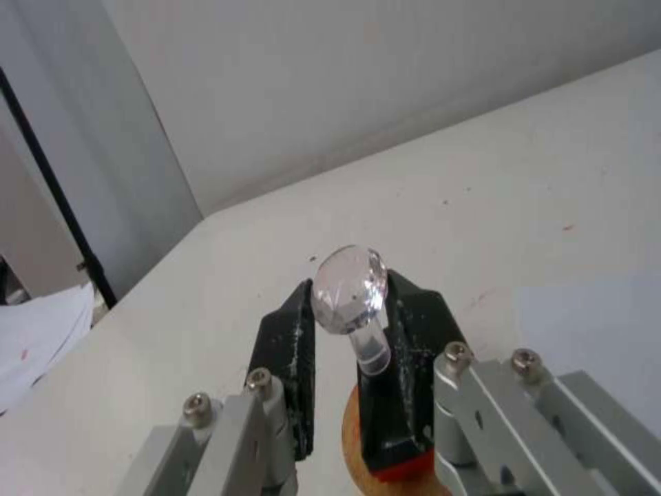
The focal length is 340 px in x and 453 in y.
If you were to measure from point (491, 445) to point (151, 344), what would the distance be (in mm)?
337

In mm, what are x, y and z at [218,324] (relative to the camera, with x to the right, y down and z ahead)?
(-102, 50, 302)

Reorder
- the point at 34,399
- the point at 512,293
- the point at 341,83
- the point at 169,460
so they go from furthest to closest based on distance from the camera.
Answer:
the point at 341,83
the point at 34,399
the point at 512,293
the point at 169,460

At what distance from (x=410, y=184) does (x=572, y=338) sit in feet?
0.700

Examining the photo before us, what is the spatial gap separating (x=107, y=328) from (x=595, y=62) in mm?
609

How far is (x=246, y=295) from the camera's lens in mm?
320

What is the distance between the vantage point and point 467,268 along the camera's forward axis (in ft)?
0.707

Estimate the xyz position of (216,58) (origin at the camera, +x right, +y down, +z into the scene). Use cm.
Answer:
(-18.0, -22.6, 52.2)

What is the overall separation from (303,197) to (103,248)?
2.014ft

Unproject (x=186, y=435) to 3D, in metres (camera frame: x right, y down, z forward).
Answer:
(-0.032, 0.031, 0.074)

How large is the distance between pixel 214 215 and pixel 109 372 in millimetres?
324

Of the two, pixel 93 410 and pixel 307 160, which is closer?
pixel 93 410

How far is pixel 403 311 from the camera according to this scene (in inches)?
4.06

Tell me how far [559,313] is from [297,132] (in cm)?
42.6

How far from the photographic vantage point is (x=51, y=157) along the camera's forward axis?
2.361ft

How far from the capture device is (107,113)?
638 millimetres

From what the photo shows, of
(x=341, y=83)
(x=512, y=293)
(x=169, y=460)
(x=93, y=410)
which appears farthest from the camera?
(x=341, y=83)

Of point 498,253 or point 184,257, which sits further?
point 184,257

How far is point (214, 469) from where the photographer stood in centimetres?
6.2

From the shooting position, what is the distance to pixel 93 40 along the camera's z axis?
583 mm

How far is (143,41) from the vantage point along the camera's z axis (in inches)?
21.94

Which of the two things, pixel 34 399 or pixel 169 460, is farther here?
pixel 34 399

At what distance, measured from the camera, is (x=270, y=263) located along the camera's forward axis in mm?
351
